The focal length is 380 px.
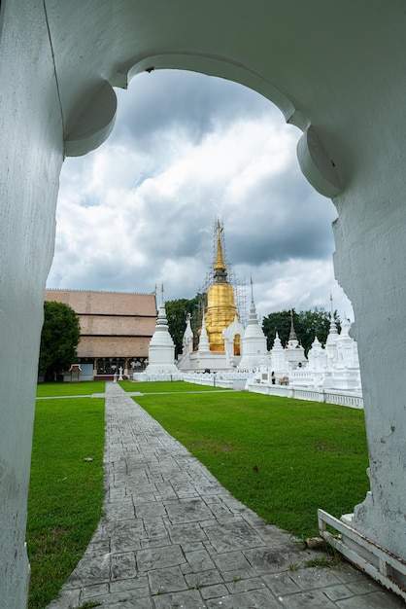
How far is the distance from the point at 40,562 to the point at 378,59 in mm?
3978

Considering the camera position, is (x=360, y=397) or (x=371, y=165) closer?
(x=371, y=165)

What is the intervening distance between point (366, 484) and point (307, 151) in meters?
3.59

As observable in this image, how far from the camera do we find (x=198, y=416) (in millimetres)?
9680

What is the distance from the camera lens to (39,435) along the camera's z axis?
25.4ft

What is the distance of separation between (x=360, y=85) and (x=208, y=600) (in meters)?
3.33

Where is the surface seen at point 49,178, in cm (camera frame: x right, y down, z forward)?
(-82, -67, 200)

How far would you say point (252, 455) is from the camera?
5.67 metres

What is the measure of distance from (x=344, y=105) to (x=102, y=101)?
1.64m

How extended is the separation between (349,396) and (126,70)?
1106cm

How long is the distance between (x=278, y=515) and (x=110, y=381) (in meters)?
28.6

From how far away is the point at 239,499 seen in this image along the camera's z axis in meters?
3.91

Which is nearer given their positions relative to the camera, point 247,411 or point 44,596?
point 44,596

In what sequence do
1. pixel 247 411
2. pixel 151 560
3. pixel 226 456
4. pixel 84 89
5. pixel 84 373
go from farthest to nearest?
pixel 84 373
pixel 247 411
pixel 226 456
pixel 151 560
pixel 84 89

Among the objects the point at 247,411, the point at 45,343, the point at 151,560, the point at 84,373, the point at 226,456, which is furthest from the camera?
the point at 84,373

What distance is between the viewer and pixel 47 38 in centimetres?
156

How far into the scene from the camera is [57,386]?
2523 centimetres

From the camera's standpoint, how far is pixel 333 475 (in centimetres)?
461

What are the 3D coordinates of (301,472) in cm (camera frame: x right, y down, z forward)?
(125, 212, 476)

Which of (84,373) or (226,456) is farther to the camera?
(84,373)

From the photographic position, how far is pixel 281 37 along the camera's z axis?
2424mm

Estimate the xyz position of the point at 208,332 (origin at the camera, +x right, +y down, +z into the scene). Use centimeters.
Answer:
(57, 297, 4041)

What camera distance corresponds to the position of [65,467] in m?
5.34
